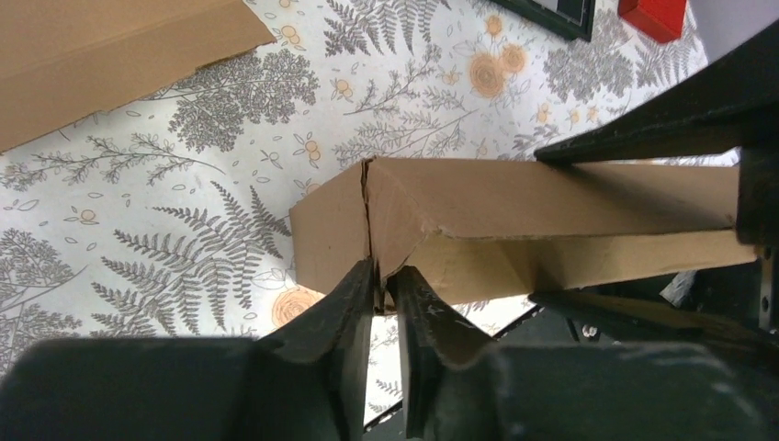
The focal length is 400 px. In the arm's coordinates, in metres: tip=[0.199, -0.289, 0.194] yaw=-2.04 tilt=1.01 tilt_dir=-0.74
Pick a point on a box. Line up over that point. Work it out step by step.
Box: at (507, 227)
Going straight down, the gripper lands at: (332, 268)
Error right in the image ~ 0.023 m
Error up in the image ~ 0.016 m
Image right, in the arm's axes = (cos(yaw), sin(yaw)) = (cos(-2.04), sin(-2.04)) = (-0.452, -0.892)
Image up, in the arm's axes = (-sin(yaw), cos(yaw)) = (0.892, -0.452)
Move = error right * image right + error up * image up = 0.023 * (-0.452, -0.892) + 0.016 * (0.892, -0.452) = (0.004, -0.028) m
Target = tip + move = (0.199, -0.289) + (0.004, -0.028) = (0.203, -0.317) m
Length of the move = sqrt(0.004**2 + (-0.028)**2) = 0.028 m
Lined up before the move (within 0.02 m)? 0.028 >= 0.02, so no
